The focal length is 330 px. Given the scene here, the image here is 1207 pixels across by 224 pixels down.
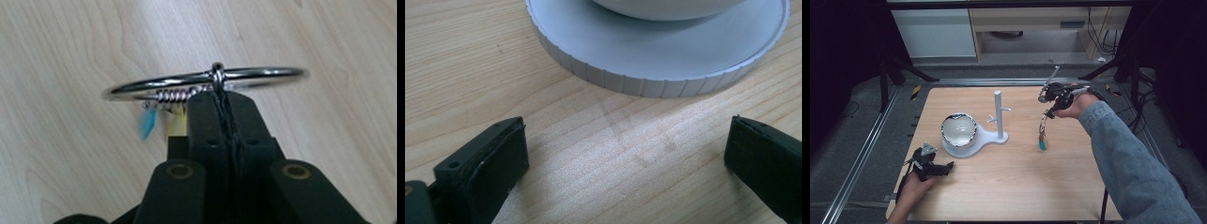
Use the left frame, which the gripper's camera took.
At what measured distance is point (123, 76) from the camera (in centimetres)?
27.9

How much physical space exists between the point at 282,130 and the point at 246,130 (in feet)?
0.721

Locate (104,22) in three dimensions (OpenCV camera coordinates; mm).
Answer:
(-81, -77, 276)

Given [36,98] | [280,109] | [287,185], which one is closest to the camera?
[287,185]

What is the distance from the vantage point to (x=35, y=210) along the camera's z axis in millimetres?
272

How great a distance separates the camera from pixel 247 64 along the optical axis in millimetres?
292

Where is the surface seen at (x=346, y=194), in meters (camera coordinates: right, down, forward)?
(0.133, 0.074, 0.305)

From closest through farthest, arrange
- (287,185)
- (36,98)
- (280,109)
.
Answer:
(287,185) → (36,98) → (280,109)

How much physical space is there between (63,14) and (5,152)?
12.5 cm

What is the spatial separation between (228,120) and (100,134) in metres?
0.205

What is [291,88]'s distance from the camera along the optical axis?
296 millimetres

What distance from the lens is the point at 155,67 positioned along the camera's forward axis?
11.10 inches

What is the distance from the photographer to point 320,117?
0.299m

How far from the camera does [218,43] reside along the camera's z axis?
0.287 metres

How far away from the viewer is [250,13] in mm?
290

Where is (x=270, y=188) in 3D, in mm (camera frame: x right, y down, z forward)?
(15, 16, 72)

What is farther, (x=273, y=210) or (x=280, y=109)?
(x=280, y=109)

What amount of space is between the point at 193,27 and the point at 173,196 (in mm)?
238

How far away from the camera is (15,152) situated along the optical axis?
0.269 m

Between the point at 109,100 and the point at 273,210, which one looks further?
the point at 109,100

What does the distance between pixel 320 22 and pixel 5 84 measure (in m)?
0.279

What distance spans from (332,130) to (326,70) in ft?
0.180

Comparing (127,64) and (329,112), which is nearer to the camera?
(127,64)
